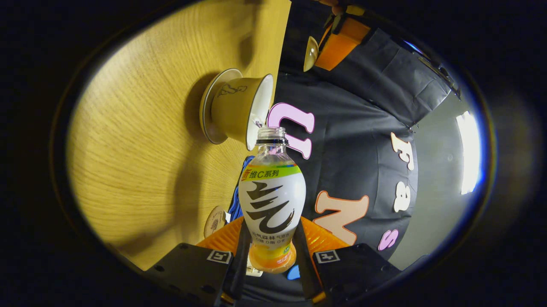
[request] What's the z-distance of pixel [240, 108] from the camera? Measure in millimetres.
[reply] 79 mm.
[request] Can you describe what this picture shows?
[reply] A fisheye view shows a gripper with orange parts at a labelled drink bottle, with a cup on a wooden surface and dark fabric with large pastel letters behind.
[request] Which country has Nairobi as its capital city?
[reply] Nairobi is the capital of Kenya.
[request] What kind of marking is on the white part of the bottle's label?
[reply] It has bold black brushstroke-style writing.
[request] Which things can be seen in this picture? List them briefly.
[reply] A bottle, a cup, a wooden surface, dark fabric with letters, a bright light and gripper jaws.
